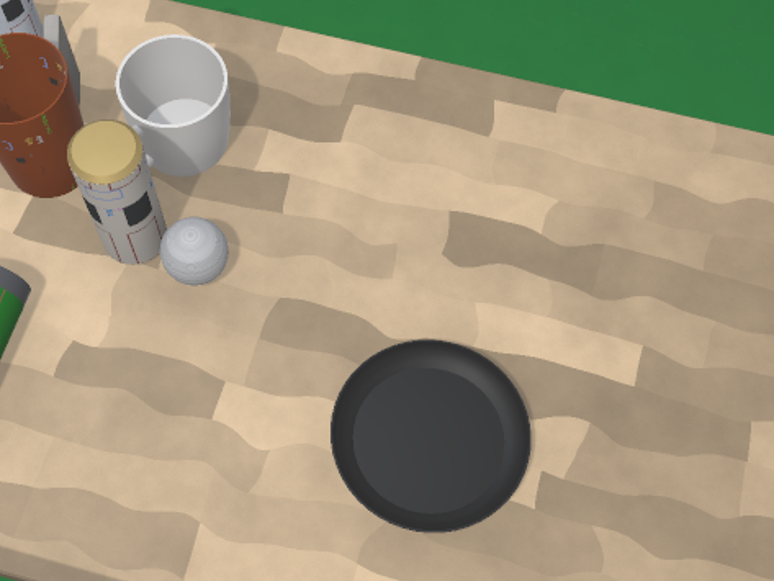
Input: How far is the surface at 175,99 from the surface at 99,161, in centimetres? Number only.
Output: 19.1
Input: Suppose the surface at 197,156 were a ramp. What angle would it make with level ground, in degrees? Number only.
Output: 84
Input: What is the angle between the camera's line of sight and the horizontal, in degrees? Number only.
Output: 65
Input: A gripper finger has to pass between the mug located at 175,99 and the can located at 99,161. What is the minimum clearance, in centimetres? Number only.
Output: 0.6
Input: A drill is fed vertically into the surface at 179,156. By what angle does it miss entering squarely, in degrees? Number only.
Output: 85
